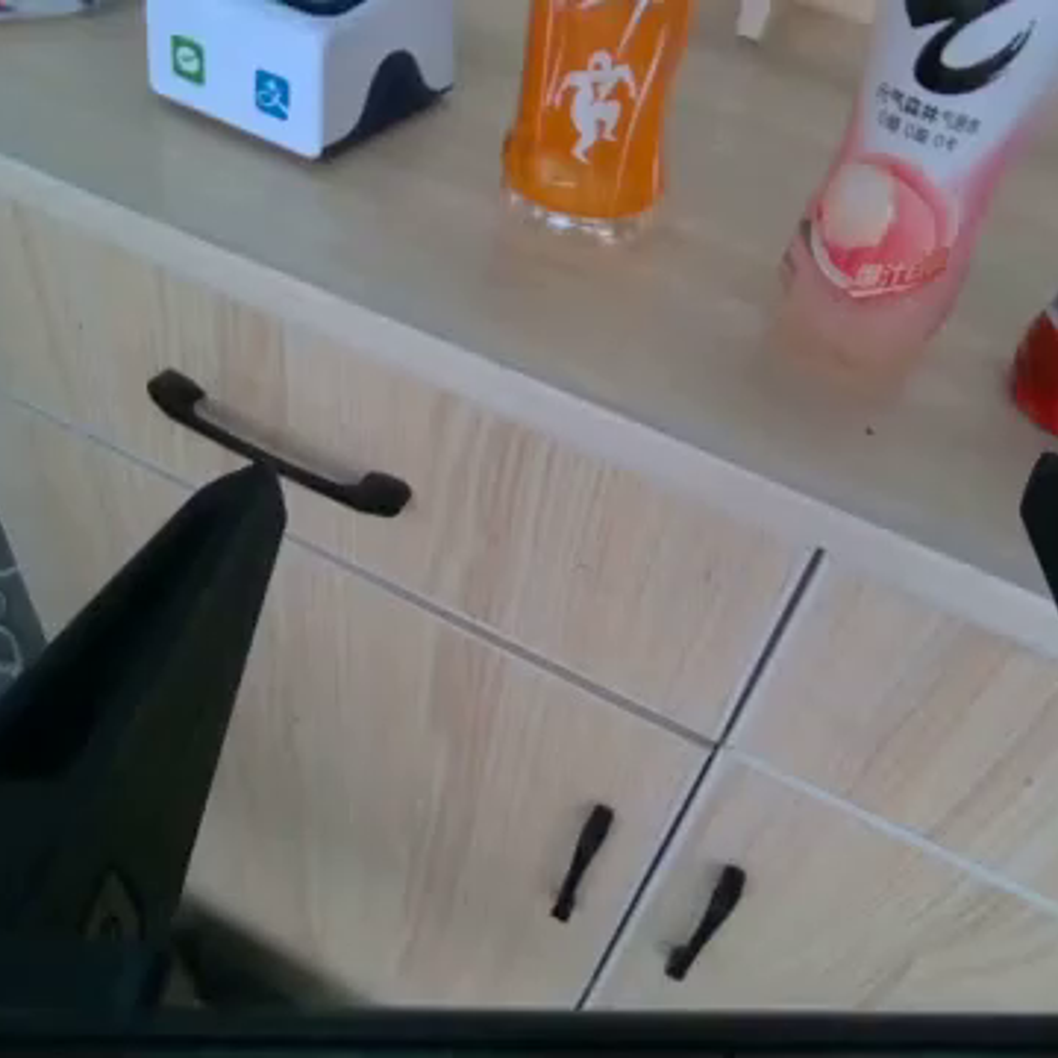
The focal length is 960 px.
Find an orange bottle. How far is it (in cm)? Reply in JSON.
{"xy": [595, 104], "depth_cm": 35.6}
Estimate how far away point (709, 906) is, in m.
0.545
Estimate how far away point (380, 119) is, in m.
0.441
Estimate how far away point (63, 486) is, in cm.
57.1
